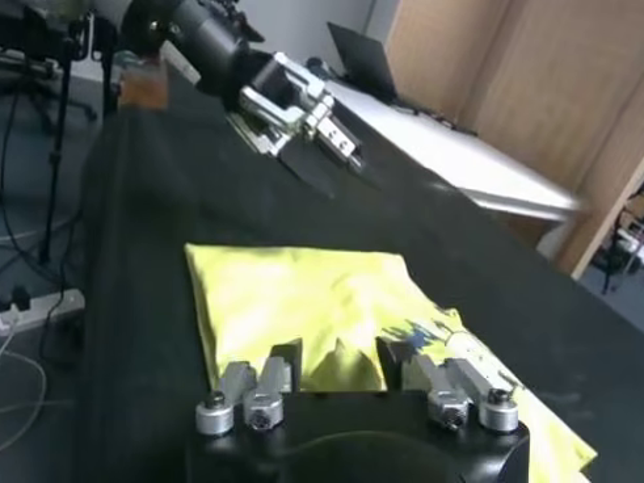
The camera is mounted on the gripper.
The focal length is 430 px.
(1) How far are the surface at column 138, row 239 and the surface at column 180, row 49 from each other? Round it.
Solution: approximately 17 cm
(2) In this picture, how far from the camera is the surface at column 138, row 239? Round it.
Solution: approximately 37 cm
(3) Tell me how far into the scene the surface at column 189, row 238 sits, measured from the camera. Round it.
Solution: approximately 39 cm
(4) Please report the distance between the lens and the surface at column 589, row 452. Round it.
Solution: approximately 24 cm
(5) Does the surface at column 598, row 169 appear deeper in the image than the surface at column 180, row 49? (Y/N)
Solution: Y
